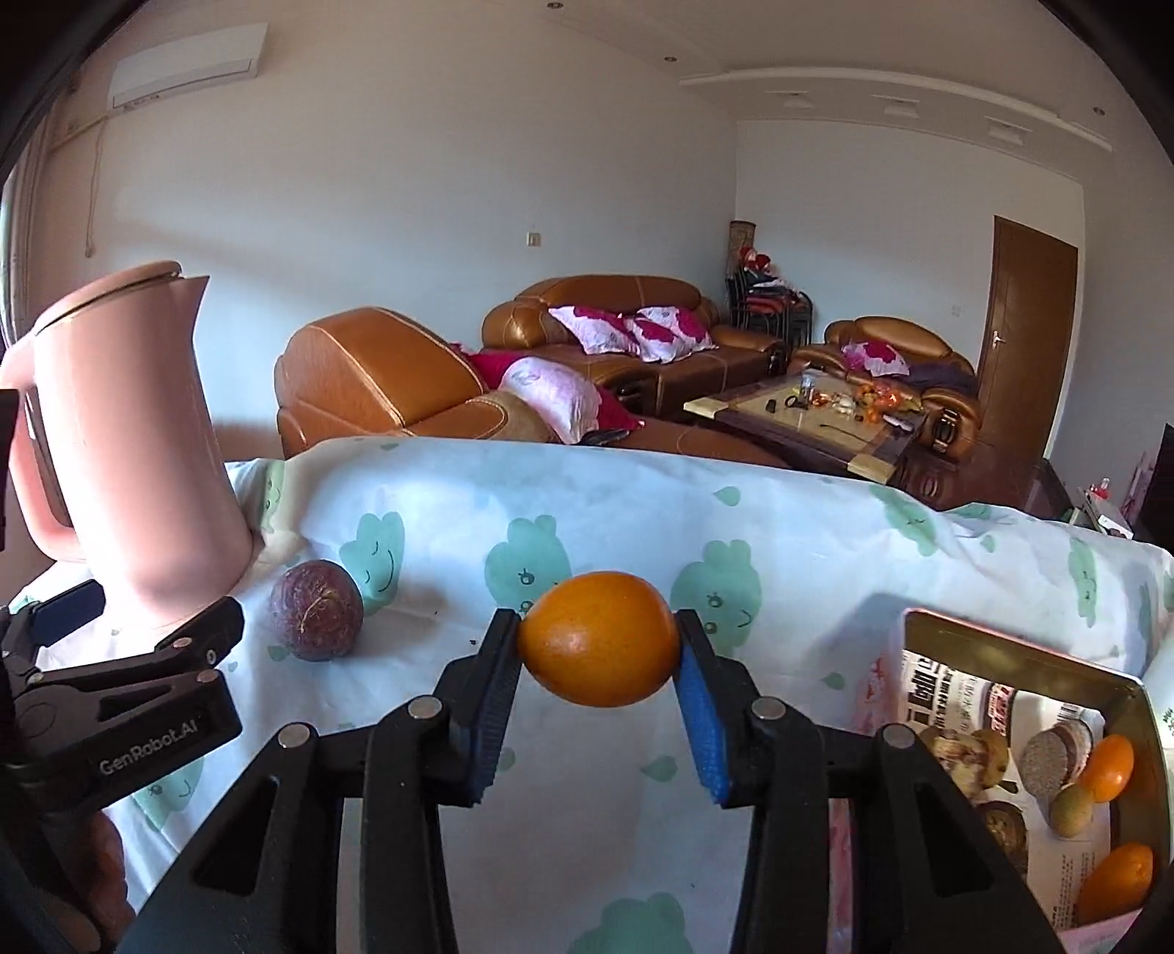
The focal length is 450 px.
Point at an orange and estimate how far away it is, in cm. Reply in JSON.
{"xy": [601, 641], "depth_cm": 10.0}
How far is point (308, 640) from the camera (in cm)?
16.6
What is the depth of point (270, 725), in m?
0.147
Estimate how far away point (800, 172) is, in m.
3.103
